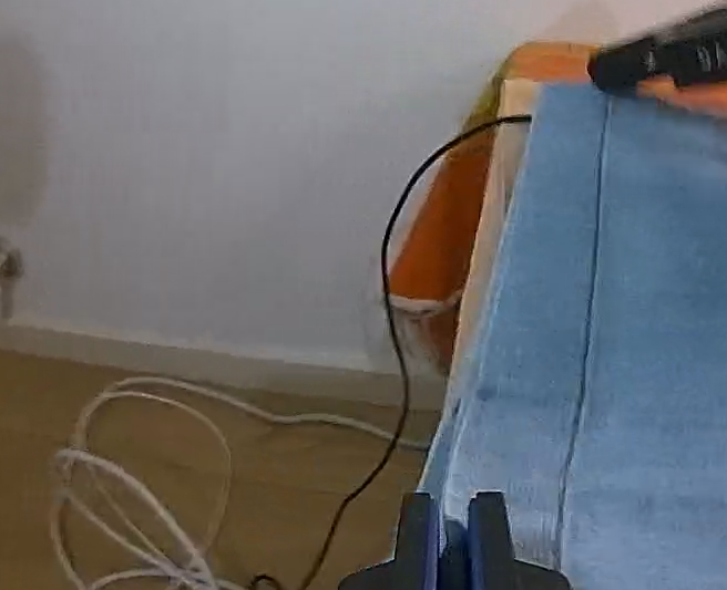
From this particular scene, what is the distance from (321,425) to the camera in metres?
0.596

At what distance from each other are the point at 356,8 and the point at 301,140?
10.4 centimetres

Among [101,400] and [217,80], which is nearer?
[217,80]

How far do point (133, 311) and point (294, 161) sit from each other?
24.3 cm

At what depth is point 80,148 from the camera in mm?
497

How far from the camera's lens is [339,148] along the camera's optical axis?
0.454m

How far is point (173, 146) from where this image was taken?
479 millimetres

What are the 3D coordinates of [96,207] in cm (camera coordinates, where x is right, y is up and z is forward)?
(-22.3, 7.4, 53.4)

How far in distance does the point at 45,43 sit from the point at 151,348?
30.4 cm

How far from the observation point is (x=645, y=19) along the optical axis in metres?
0.343

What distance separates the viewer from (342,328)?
56.6cm

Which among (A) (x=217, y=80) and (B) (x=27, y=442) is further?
(B) (x=27, y=442)

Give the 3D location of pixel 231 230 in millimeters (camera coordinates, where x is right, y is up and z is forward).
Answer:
(-103, 50, 521)

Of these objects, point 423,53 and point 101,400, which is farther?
point 101,400

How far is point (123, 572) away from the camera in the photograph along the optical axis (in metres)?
0.502

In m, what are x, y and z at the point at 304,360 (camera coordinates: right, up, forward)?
(-0.053, -0.057, 0.600)

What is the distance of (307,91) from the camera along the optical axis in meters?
0.429

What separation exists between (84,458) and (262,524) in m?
0.190

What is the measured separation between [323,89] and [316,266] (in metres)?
0.150

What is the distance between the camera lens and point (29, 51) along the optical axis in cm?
44.8

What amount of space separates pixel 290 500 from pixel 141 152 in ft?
0.987
